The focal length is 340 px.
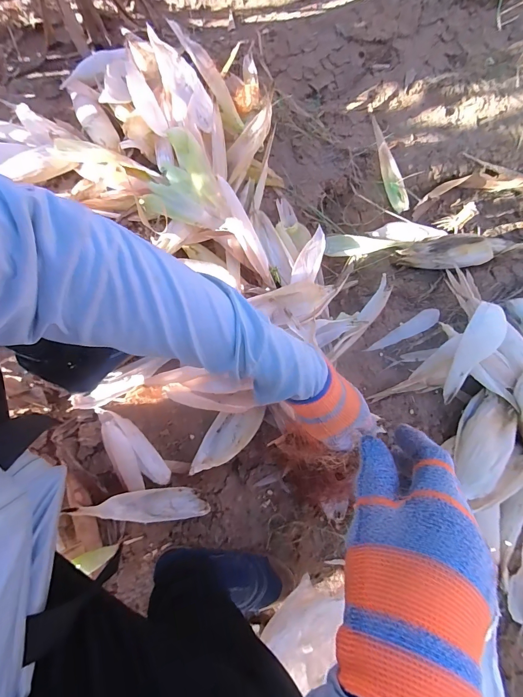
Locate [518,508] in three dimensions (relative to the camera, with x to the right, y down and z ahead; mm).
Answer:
(448, 280, 595)

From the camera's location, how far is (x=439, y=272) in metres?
0.78

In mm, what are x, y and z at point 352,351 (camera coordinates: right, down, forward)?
(187, 6, 705)

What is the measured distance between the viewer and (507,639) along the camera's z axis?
0.62 meters

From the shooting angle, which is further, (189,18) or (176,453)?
(189,18)

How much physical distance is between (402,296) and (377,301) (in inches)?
2.62

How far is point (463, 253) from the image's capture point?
716mm

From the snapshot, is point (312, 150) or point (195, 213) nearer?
point (195, 213)

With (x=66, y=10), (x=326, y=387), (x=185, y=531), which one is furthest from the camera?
(x=66, y=10)

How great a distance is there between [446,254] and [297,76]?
609mm

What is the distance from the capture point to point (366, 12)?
0.88m

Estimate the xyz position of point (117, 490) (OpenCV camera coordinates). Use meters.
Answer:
(-0.254, 0.251, 0.603)

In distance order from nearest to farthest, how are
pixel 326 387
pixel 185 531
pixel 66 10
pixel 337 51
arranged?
pixel 326 387, pixel 185 531, pixel 66 10, pixel 337 51

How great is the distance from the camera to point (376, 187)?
0.80 metres

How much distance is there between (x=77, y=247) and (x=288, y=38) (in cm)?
100.7

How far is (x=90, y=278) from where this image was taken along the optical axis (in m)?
0.21

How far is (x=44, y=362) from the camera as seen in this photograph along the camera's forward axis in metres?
0.50

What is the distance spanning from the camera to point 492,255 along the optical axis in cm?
71.8

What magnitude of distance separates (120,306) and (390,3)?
1174 millimetres

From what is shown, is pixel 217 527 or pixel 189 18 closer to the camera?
pixel 217 527

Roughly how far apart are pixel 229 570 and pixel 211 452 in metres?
0.19

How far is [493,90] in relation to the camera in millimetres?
845

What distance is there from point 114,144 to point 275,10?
2.075 feet
